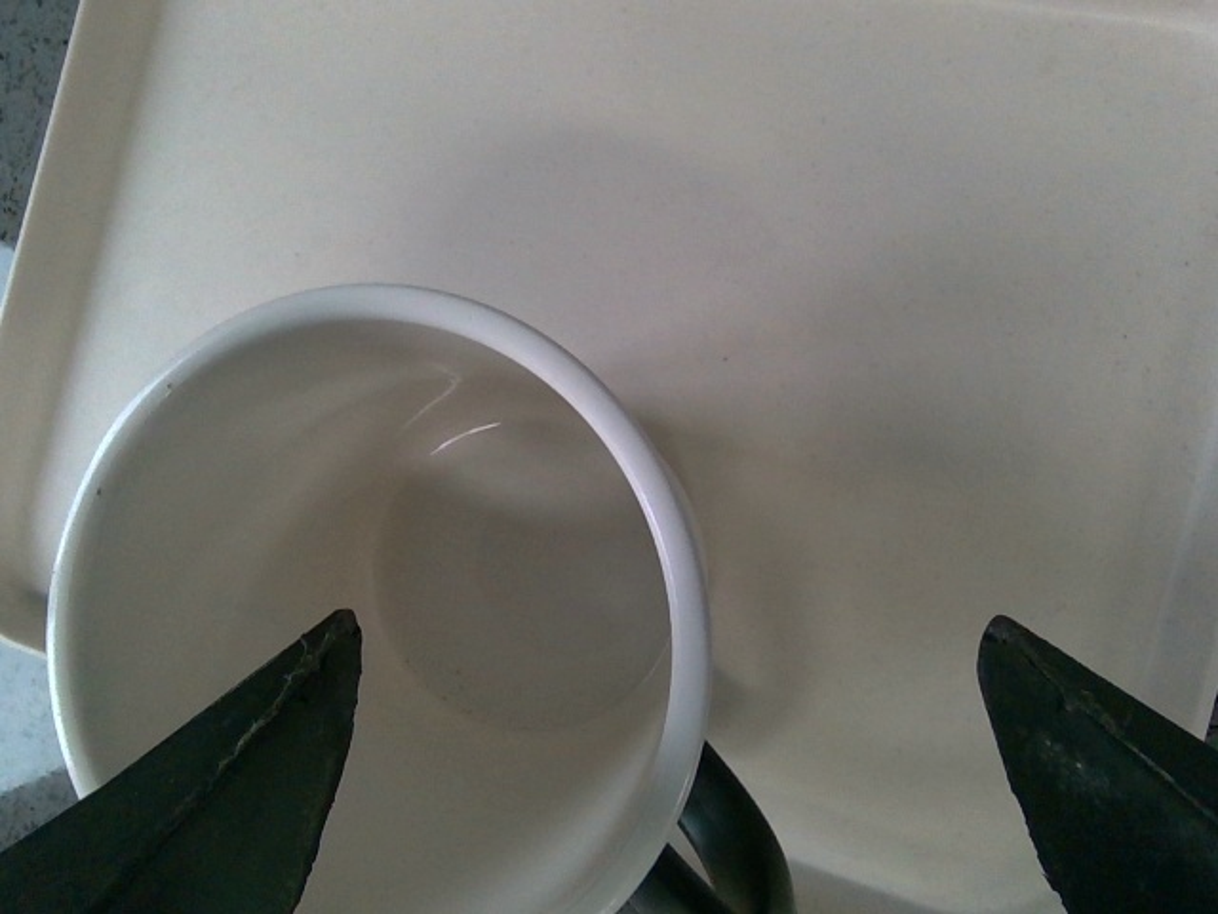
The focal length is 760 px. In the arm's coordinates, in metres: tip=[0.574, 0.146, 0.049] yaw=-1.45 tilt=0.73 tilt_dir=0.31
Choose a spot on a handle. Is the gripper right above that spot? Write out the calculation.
Handle: at (670, 884)
Going straight down, the gripper lands at: (669, 636)
Gap right in the image ≈ -0.001 m
Gap up in the image ≈ -0.035 m
Image right, in the arm's axes = (cos(yaw), sin(yaw)) = (cos(-1.45), sin(-1.45)) = (0.121, -0.993)
Image up, in the arm's axes = (-sin(yaw), cos(yaw)) = (0.993, 0.121)
Move = gap right × image right + gap up × image up = -0.001 × (0.121, -0.993) + (-0.035) × (0.993, 0.121) = (-0.035, -0.003) m
Goal = tip + move = (0.574, 0.146) + (-0.035, -0.003) = (0.539, 0.143) m
Distance to move = √((-0.035)² + (-0.003)²) = 0.035 m
Lined up (within 0.02 m)? 0.035 ≥ 0.02, so no
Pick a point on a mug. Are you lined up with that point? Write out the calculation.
Mug: at (560, 737)
Going straight down, the gripper lands at: (669, 636)
Gap right in the image ≈ -0.031 m
Gap up in the image ≈ -0.026 m
Image right, in the arm's axes = (cos(yaw), sin(yaw)) = (cos(-1.45), sin(-1.45)) = (0.121, -0.993)
Image up, in the arm's axes = (-sin(yaw), cos(yaw)) = (0.993, 0.121)
Move = gap right × image right + gap up × image up = -0.031 × (0.121, -0.993) + (-0.026) × (0.993, 0.121) = (-0.030, 0.028) m
Goal = tip + move = (0.574, 0.146) + (-0.030, 0.028) = (0.544, 0.174) m
Distance to move = √((-0.030)² + 0.028²) = 0.041 m
Lined up (within 0.02 m)? 0.041 ≥ 0.02, so no
